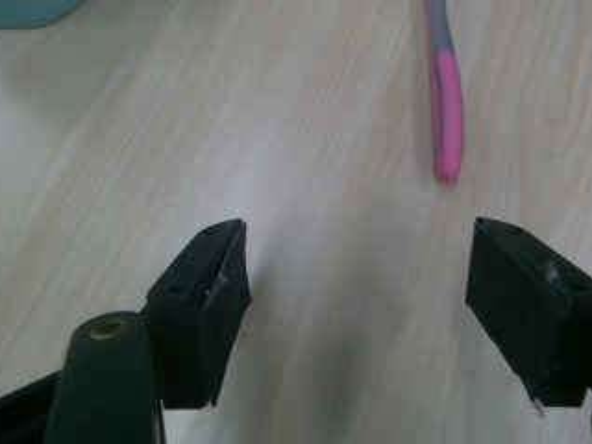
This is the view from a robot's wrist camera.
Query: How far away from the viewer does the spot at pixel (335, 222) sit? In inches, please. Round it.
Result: Approximately 5 in
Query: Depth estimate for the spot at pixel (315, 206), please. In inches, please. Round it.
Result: Approximately 5 in
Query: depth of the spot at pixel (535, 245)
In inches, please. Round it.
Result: Approximately 3 in
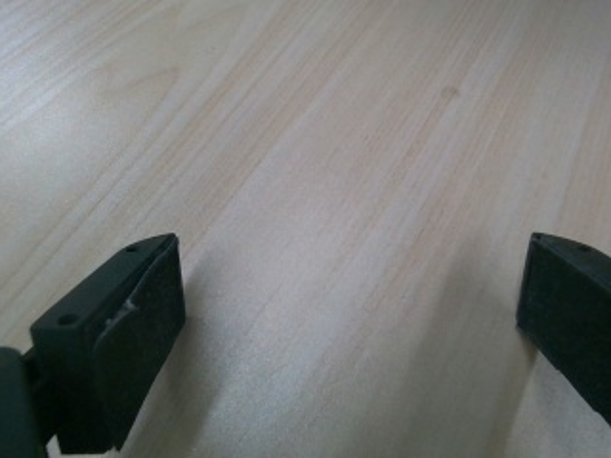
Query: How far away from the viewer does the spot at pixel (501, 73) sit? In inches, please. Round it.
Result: Approximately 6 in
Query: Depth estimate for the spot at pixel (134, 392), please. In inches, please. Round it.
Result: Approximately 3 in
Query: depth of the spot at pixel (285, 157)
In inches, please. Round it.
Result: Approximately 5 in
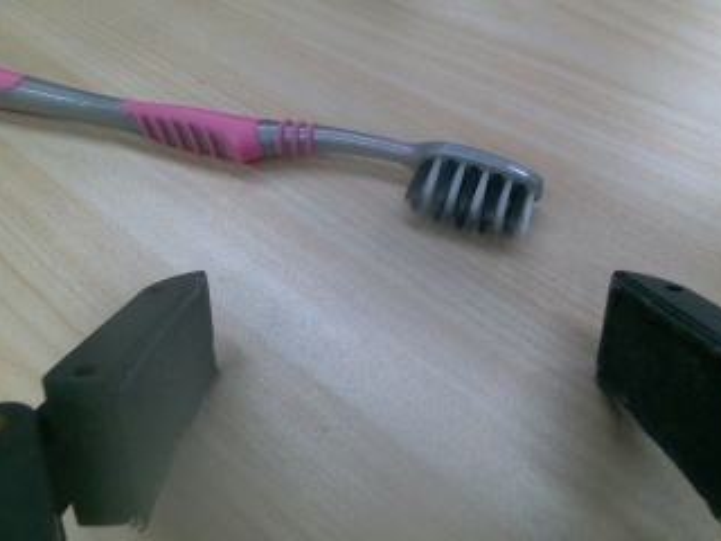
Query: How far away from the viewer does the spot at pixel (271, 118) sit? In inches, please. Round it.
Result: Approximately 5 in
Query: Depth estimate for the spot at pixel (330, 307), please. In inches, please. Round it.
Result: Approximately 4 in
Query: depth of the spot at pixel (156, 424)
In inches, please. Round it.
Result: Approximately 3 in
